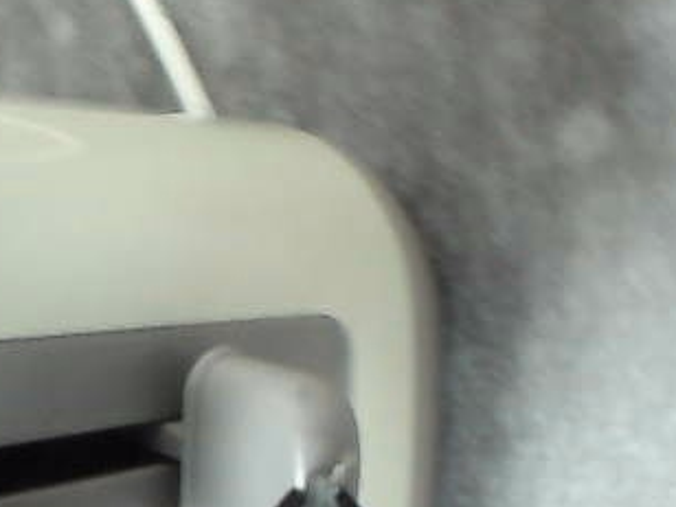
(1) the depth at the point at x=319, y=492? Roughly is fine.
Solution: Roughly 12 cm from the viewpoint.
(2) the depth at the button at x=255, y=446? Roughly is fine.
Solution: Roughly 14 cm from the viewpoint.
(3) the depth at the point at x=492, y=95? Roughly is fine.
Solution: Roughly 21 cm from the viewpoint.
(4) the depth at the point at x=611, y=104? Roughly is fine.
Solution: Roughly 19 cm from the viewpoint.
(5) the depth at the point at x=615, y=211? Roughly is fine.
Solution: Roughly 19 cm from the viewpoint.
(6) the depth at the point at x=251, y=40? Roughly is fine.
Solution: Roughly 26 cm from the viewpoint.
